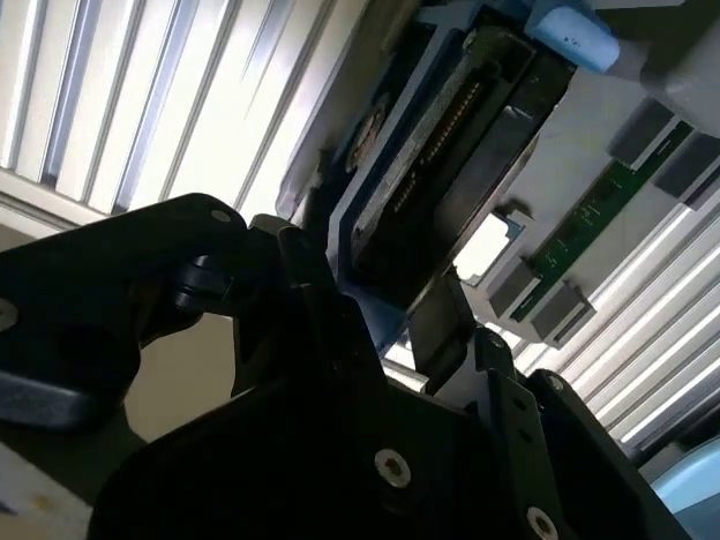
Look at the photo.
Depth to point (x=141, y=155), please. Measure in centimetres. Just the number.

25.3

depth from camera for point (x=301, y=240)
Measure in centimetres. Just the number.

12.1

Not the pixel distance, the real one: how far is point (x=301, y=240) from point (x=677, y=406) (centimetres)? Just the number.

37.4

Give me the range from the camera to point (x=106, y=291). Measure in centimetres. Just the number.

7.4

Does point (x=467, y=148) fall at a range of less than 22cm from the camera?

yep

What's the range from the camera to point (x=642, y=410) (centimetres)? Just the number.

35.9

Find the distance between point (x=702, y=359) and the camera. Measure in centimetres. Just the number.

33.3

